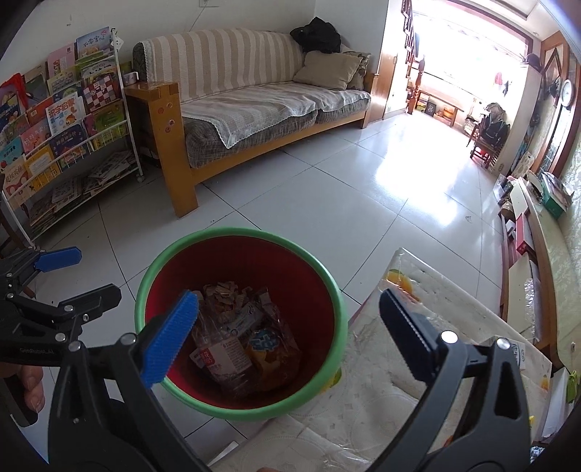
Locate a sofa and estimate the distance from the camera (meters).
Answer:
(254, 109), 0.936 meters

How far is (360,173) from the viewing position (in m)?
1.342

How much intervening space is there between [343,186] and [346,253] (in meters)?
0.472

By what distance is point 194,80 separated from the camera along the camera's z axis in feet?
3.422

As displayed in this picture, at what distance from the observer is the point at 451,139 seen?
244.6cm

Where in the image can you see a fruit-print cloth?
(399, 363)

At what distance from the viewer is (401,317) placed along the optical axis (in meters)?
0.084

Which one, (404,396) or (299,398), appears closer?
(299,398)

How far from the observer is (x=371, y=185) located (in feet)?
4.115

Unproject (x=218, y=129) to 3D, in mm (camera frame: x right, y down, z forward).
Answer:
(-281, -392, 806)

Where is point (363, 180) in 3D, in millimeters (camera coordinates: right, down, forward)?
(452, -282, 1280)

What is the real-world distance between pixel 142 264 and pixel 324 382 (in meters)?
0.852

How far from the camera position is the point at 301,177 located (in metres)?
1.234

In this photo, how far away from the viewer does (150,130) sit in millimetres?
1032

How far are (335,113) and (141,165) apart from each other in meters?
1.308

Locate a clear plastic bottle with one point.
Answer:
(218, 358)

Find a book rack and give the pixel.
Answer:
(65, 127)

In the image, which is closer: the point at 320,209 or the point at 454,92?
the point at 320,209

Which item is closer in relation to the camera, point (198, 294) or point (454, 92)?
point (198, 294)

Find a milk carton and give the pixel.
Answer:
(519,354)

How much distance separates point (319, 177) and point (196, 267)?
1055mm

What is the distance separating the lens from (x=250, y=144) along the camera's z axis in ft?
3.230

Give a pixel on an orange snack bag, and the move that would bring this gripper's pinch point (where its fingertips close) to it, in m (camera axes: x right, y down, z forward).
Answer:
[269, 349], offset (-0.028, 0.131, 0.146)
